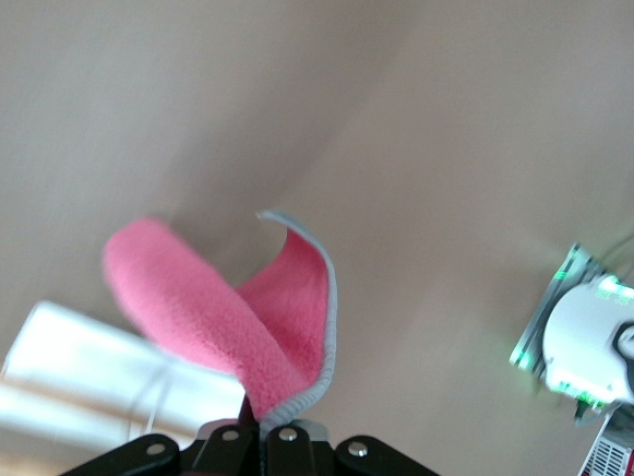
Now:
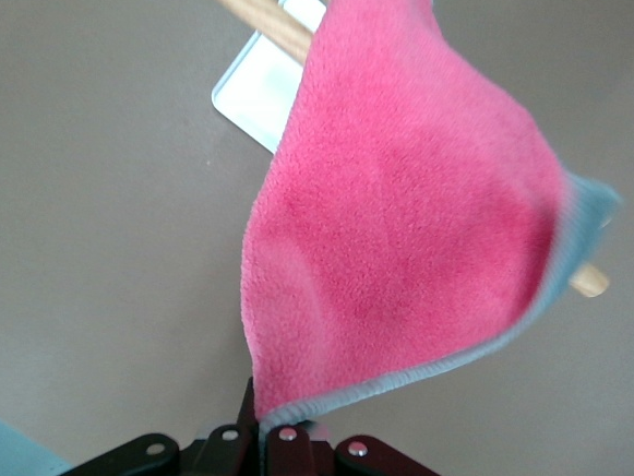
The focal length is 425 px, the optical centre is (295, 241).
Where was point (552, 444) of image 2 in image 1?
out of view
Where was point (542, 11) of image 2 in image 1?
[253, 251]
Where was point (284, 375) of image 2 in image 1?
moved
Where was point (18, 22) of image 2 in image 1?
out of view
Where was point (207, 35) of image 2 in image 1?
out of view
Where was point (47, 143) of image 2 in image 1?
out of view
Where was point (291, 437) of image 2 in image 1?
on the gripper
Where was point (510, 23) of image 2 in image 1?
[230, 264]
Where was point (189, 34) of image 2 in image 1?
out of view
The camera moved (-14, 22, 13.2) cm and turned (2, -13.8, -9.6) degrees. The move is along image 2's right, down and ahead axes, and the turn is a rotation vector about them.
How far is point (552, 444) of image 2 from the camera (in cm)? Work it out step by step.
Same point in image 1: out of view, so can't triangulate
Estimated depth ≈ 41.9 cm
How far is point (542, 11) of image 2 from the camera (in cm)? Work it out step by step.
Same point in image 1: (253, 251)
Lens distortion: small
Without the rotation = (253, 251) rotated by (-2, 13.8, 9.6) degrees = (353, 267)
Disparity in y = 267 - 11 = 256 px
Pixels from centre = 267 - 241 = 26 px
Depth = (focal length × move down - pixels from centre × move ahead) / disparity = (425 × 22 - 26 × 13.2) / 256 = (9350 - 343.2) / 256 = 9006.8 / 256 = 35.2 cm
